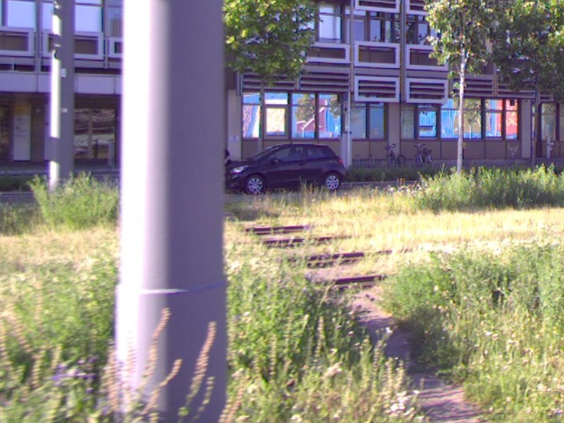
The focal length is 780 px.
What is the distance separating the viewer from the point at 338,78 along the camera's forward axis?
3594cm

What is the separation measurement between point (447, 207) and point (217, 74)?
10.0m

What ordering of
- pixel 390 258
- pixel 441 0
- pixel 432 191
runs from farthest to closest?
pixel 441 0, pixel 432 191, pixel 390 258

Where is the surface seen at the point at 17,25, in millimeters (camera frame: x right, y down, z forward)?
(-10544, -7467, 35055)

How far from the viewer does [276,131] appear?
35.8 meters

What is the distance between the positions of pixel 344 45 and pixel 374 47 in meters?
2.09

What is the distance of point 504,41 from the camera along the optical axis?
30.6 meters

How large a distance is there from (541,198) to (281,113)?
2246 cm

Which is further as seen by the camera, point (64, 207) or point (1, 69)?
point (1, 69)

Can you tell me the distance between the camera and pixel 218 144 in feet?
9.84

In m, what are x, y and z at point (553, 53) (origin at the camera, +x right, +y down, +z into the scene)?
(11.08, -6.21, 30.40)

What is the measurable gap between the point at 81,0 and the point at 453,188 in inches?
1031

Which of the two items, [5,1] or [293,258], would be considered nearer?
[293,258]

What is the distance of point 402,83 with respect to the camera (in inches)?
1411

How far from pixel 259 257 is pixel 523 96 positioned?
112 ft

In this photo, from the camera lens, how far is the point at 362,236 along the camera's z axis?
9724 millimetres

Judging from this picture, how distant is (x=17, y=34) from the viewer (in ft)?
115

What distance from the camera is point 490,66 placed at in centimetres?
3709

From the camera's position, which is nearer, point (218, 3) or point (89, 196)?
point (218, 3)

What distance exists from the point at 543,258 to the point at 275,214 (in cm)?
737

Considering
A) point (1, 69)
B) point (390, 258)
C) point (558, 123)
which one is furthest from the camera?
point (558, 123)

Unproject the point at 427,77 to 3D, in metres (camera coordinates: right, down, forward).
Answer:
(7.04, -6.25, 37.38)

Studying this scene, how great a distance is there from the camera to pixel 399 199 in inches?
614
